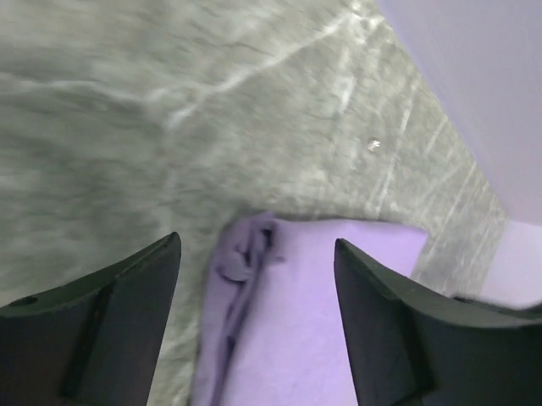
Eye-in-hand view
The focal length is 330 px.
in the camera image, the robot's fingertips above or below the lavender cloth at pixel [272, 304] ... above
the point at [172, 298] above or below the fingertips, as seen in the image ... below
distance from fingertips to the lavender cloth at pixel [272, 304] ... 7.3 centimetres
